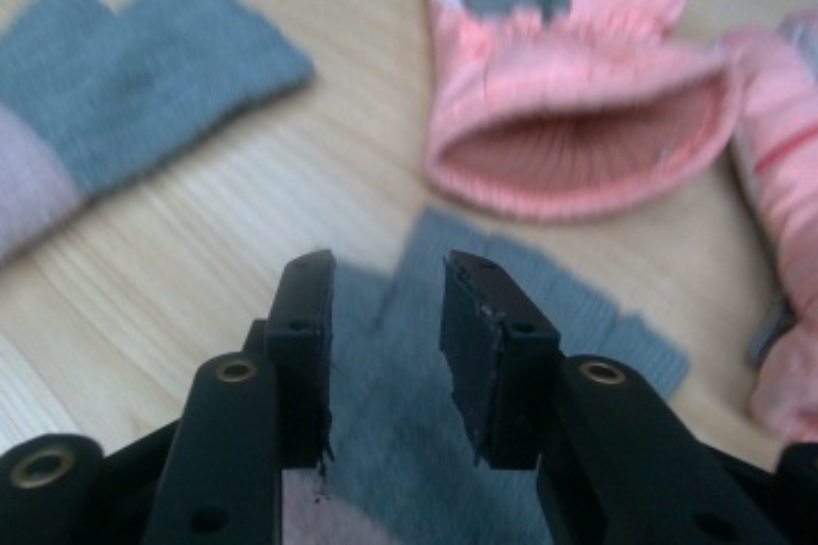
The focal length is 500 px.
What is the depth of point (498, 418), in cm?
7.6
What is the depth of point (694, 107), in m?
0.16
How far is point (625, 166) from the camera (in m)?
0.17
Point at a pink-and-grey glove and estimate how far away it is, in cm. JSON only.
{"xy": [530, 71], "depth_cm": 14.6}
